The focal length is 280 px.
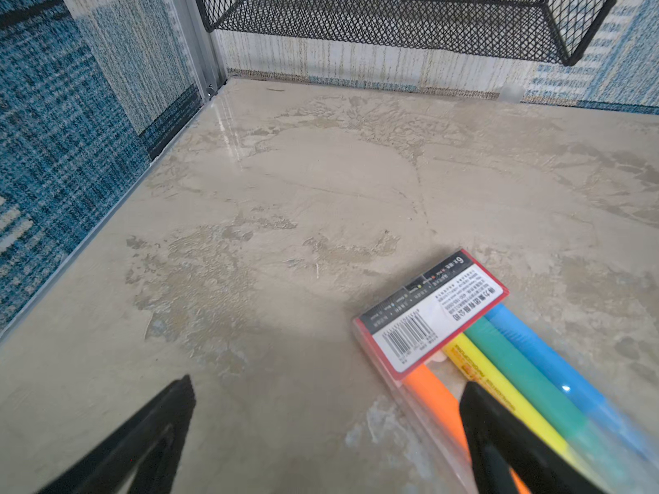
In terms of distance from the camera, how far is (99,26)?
0.848 ft

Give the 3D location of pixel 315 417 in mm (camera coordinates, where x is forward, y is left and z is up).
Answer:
(151, 8, -85)

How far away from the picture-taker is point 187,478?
137 mm

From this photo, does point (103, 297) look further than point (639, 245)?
No

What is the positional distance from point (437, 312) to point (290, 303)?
9.3cm

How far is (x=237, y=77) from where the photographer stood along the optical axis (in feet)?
1.279

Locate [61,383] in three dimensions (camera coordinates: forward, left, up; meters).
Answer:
(0.160, 0.156, -0.074)

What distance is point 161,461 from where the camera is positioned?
82mm

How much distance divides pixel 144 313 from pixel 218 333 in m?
0.054

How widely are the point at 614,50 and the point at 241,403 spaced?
1.641 feet

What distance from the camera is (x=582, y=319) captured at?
181 millimetres

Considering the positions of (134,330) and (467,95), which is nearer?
(134,330)

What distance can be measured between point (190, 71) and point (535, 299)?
1.570 feet

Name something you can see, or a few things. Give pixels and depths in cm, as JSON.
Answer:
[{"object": "highlighter pack", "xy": [431, 311], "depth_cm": 16.5}]

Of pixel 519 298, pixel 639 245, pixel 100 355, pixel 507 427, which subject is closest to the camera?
pixel 507 427

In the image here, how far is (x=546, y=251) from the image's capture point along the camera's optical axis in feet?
0.692

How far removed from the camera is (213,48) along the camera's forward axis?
381 millimetres

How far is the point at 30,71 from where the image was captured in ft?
0.701
